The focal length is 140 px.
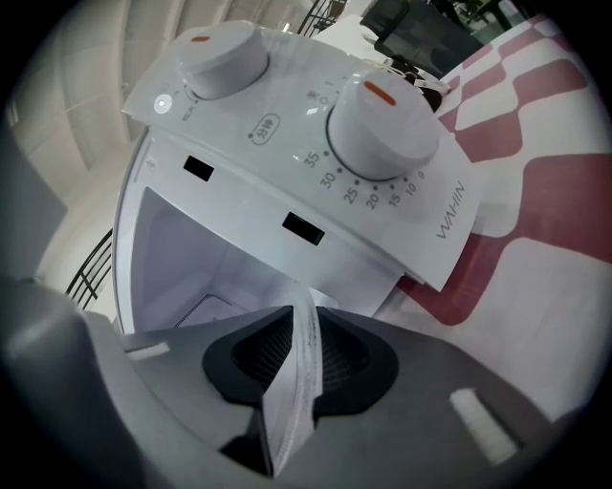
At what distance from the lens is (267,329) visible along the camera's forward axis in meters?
0.07

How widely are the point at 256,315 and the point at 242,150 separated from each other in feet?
0.36

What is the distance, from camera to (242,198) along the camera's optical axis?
0.09 metres

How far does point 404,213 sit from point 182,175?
17.3cm

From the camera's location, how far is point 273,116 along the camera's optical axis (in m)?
0.08

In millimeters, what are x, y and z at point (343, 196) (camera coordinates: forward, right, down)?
(90, 25, -29)

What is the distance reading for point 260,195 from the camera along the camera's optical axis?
93mm

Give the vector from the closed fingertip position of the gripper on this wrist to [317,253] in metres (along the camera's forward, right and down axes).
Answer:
(-0.005, 0.016, -0.044)

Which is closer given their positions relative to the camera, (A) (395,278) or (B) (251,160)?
(B) (251,160)

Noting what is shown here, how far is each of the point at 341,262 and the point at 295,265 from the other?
3.3cm

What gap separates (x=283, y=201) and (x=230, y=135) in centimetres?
6.1

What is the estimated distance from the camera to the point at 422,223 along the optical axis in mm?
94

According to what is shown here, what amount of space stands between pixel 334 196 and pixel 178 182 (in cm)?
12.2

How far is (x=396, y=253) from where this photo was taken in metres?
0.10

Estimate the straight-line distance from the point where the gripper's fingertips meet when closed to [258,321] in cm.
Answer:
3.7

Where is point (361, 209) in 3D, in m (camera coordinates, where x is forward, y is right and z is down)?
(0.092, 0.038, -0.021)

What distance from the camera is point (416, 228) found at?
9.4 cm

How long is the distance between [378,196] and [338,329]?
3.48 inches

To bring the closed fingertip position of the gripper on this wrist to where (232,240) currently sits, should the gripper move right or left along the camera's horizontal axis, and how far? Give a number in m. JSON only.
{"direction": "left", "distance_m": 0.046}

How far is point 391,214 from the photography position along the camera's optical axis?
9.2 centimetres

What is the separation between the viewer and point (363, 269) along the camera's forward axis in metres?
0.10

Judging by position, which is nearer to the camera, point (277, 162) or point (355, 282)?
point (277, 162)

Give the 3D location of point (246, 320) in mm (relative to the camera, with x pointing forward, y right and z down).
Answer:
(76, -34, 47)
